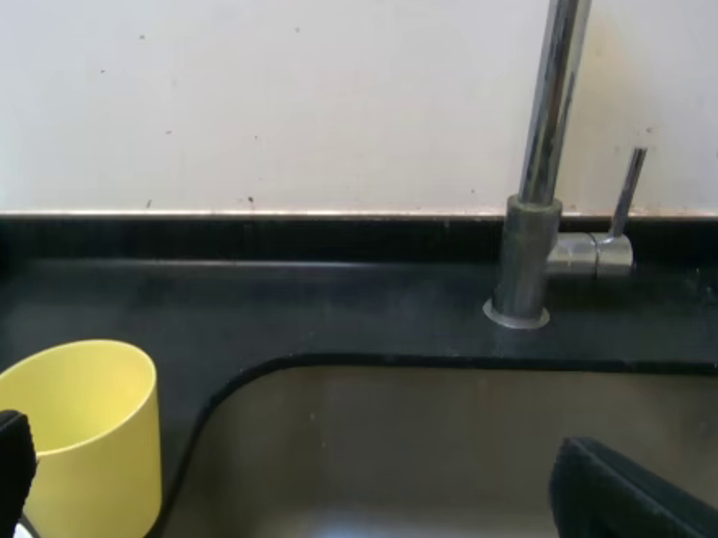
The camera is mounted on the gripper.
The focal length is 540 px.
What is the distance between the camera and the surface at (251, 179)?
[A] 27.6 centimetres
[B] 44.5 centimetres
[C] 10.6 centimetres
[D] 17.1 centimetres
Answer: [B] 44.5 centimetres
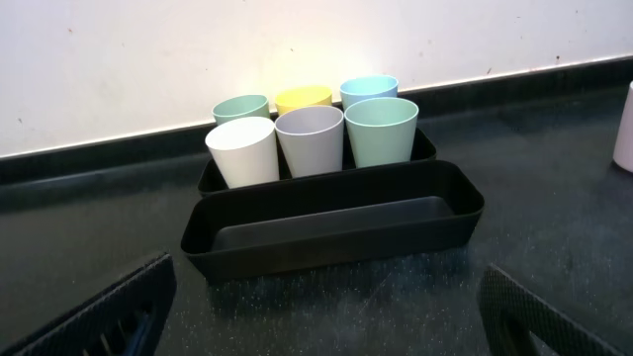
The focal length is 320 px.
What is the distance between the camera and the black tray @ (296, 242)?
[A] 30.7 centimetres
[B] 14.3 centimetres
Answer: [A] 30.7 centimetres
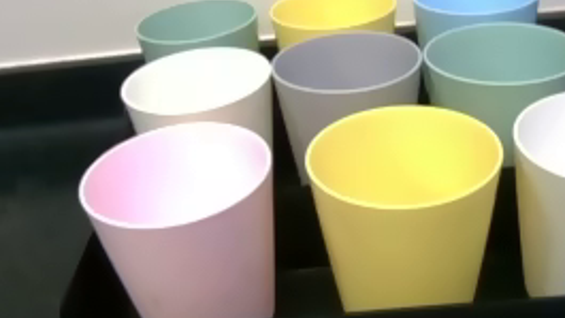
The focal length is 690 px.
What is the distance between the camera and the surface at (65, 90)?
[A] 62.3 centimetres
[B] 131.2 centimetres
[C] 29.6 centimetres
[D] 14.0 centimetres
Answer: [A] 62.3 centimetres
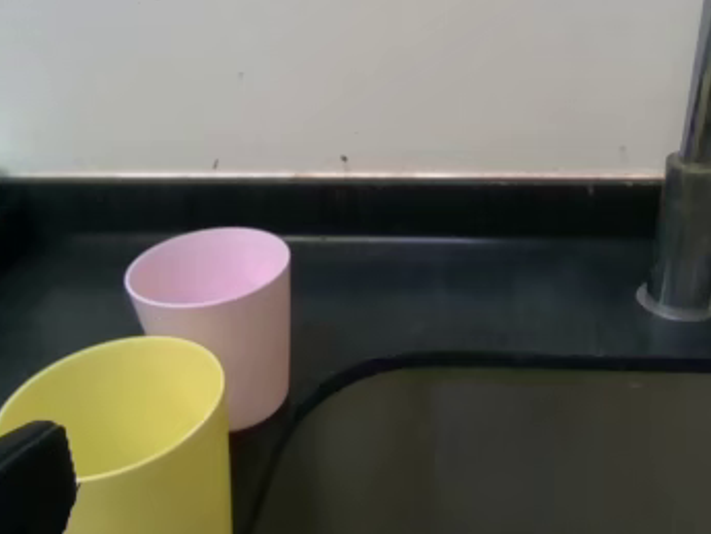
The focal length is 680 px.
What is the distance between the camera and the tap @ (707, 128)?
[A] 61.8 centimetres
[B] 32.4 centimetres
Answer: [B] 32.4 centimetres
